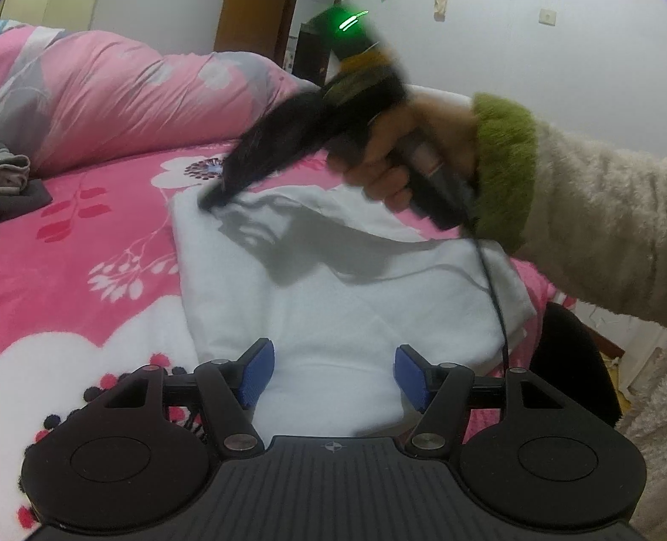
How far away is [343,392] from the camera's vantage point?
0.137 metres

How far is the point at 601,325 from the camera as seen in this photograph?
1.054 metres

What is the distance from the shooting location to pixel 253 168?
0.211 meters

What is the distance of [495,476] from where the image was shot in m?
0.046

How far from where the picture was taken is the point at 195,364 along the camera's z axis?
0.147m

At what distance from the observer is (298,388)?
137 millimetres

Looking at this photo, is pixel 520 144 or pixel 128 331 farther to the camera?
pixel 520 144

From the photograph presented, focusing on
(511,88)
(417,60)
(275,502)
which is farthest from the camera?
(417,60)

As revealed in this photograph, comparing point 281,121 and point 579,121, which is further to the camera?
point 579,121

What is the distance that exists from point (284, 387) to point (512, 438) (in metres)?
0.103

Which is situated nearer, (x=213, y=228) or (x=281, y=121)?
(x=281, y=121)

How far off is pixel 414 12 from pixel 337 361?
6.248 ft

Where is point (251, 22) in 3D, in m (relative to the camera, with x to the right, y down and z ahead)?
(-0.633, -1.919, 1.841)

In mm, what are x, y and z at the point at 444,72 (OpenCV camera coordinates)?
(551, -997, 1300)

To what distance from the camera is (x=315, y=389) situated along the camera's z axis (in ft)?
0.452

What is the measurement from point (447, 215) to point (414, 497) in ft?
0.731

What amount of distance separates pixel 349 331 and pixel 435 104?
0.177 meters

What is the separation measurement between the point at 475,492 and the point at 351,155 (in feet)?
0.711

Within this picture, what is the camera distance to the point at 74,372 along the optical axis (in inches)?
4.69

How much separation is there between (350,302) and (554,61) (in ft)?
4.975

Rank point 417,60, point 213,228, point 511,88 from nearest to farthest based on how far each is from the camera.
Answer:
point 213,228
point 511,88
point 417,60

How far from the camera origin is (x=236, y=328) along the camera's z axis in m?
0.162

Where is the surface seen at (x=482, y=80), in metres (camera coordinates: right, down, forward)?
(0.693, -0.898, 1.181)
